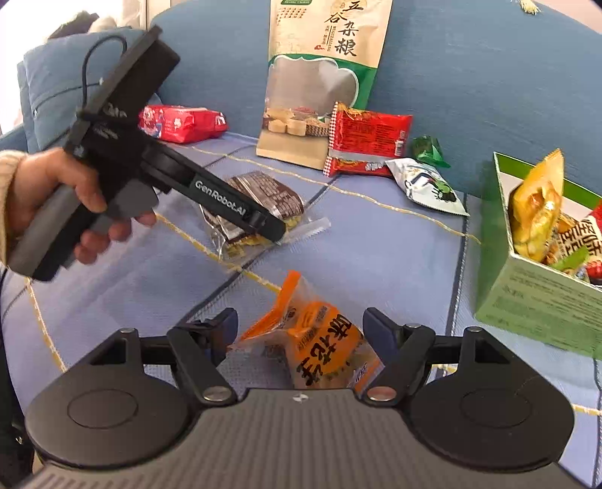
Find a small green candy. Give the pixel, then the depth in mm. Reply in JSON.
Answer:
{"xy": [427, 149], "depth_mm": 304}

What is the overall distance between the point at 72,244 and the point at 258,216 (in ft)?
0.439

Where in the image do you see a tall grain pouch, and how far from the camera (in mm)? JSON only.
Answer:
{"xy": [320, 83], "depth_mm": 315}

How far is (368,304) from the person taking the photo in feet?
0.646

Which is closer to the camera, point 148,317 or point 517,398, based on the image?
point 517,398

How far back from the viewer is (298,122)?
0.340m

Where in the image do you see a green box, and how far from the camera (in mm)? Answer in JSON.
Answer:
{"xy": [534, 293], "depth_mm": 147}

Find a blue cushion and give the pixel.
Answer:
(53, 83)

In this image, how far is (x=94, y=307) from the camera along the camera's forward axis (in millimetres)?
176

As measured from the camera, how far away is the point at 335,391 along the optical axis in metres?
0.059

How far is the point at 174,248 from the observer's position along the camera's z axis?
0.233 m

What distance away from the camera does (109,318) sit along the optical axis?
0.171 meters

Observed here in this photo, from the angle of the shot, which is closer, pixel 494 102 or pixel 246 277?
pixel 246 277

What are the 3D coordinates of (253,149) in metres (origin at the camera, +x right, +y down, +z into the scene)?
(-0.077, -0.154, 0.416)

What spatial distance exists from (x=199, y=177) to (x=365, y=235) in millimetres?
165

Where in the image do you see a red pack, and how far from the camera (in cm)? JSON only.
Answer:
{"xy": [181, 122], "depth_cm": 41.1}

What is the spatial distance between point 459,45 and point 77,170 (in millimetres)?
434

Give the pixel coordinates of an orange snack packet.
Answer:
[320,342]

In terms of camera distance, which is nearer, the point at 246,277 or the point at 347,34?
the point at 246,277

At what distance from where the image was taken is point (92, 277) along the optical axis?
0.199 metres

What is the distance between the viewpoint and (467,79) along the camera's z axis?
27.3cm

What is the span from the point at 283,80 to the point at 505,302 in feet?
1.186

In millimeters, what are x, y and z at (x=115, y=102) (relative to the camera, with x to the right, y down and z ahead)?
(-107, -83, 118)
